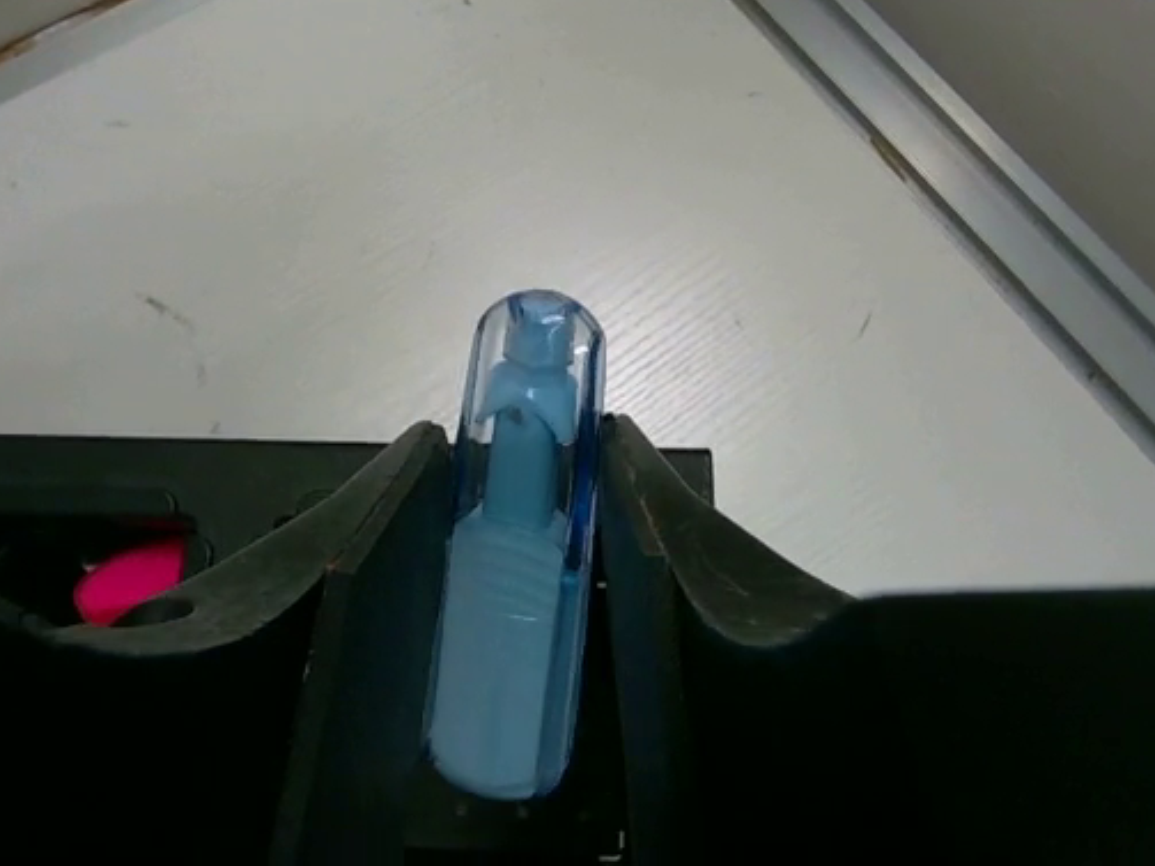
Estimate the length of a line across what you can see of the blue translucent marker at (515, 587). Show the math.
True size ≈ 8.1 cm
Opposite edges: (495, 798), (544, 293)
Size in the image = √((544 - 495)² + (798 - 293)²) = 507 px
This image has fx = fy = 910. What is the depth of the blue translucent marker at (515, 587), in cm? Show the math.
Distance from the camera = focal length · true size / size in the image = 910 · 8.1 / 507 = 14.5 cm
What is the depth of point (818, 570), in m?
0.300
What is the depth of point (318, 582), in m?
0.082
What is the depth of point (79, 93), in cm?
36.6
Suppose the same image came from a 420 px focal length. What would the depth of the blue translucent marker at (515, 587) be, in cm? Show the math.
Distance from the camera = focal length · true size / size in the image = 420 · 8.1 / 507 = 6.7 cm
